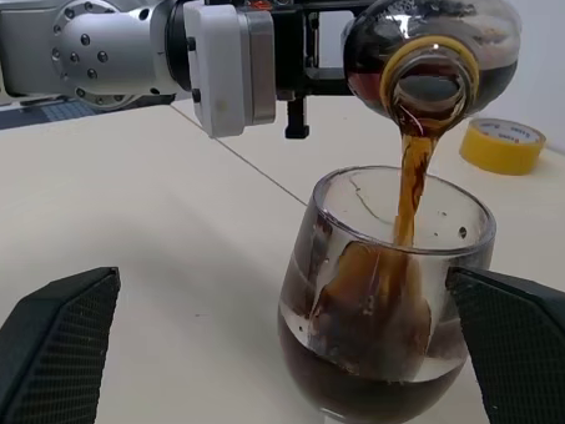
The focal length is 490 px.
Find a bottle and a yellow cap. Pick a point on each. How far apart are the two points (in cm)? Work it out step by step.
Bottle: at (432, 51), depth ≈ 15.3 cm
Yellow cap: at (502, 147), depth ≈ 56.3 cm
Offset across the image ≈ 25.4 cm
Depth offset = 56.3 − 15.3 = 41.0 cm
Total distance = √(offset across the image² + depth offset²) = √(25.4² + 41.0²) = 48.2 cm
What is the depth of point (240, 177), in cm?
53.5
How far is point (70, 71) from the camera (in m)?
0.258
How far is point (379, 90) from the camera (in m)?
0.173
